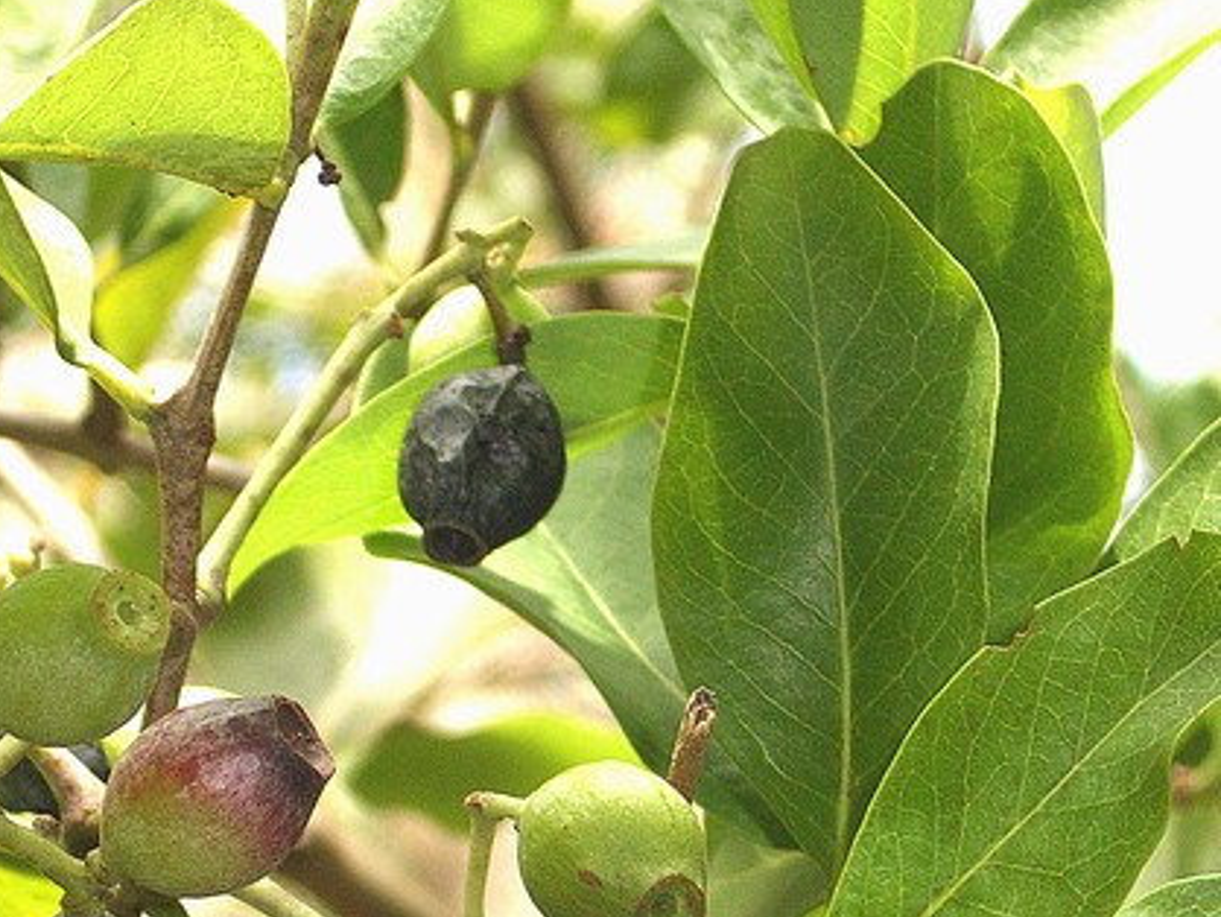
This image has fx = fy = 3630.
whats closer to the camera the purple blushed fruit at x=211, y=795 or the green leaf at x=825, y=480
Looks like the purple blushed fruit.

I want to know how far the green leaf at x=825, y=480 is from the purple blushed fruit at x=211, y=795. Measure in centimetres.
It comes to 4.9 centimetres.

Could you estimate how far point x=451, y=477 is from the camera? Measure in centimetres.
The camera is 21.3 centimetres from point x=451, y=477.

From the camera's point of view, is point x=728, y=468 more than 10 centimetres away? (yes/no)
yes

Point x=898, y=883 is how far from point x=816, y=389? Measure in centimetres.
It comes to 3.2 centimetres.

